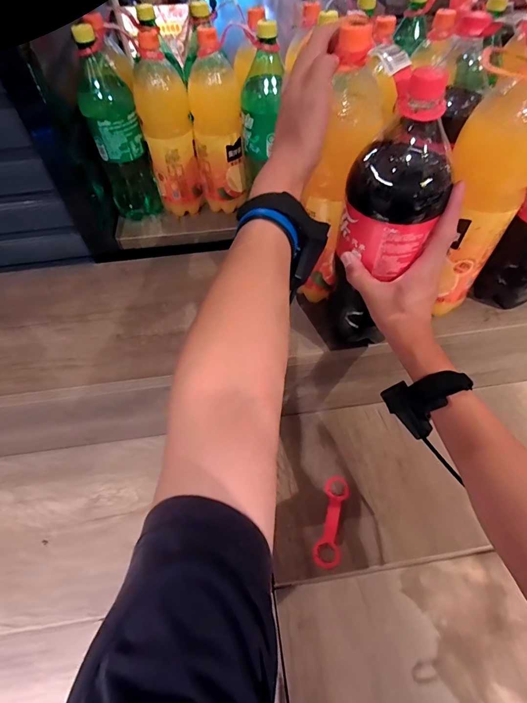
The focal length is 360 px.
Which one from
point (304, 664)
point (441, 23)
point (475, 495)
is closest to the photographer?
point (475, 495)

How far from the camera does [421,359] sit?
1.306 feet

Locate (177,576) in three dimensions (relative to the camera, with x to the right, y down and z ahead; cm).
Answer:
(-4.0, 10.4, 16.6)

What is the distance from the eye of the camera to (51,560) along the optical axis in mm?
559

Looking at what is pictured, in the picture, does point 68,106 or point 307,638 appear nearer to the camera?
point 68,106

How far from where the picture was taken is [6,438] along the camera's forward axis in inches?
23.58

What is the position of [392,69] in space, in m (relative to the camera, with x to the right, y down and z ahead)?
(0.111, -0.244, 0.309)

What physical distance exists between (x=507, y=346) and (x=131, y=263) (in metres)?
0.670

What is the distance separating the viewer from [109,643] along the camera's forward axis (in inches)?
6.22

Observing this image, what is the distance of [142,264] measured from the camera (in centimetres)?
64.2

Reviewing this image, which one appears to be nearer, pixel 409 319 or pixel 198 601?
pixel 198 601

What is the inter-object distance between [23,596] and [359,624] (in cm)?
56.9

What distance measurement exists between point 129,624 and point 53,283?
622 millimetres

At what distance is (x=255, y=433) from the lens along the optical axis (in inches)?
8.77

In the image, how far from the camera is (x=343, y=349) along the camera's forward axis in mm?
533

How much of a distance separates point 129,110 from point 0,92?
0.620ft

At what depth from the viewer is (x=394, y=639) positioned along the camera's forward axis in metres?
0.655

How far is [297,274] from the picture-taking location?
36.4 centimetres

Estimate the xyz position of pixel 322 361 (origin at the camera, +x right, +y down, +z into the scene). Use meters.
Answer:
(0.090, 0.015, 0.546)

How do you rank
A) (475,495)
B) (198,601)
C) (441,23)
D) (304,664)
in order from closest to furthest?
(198,601) → (475,495) → (441,23) → (304,664)

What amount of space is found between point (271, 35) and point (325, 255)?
329 millimetres

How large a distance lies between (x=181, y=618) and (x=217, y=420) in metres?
0.098

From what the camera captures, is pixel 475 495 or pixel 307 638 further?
pixel 307 638
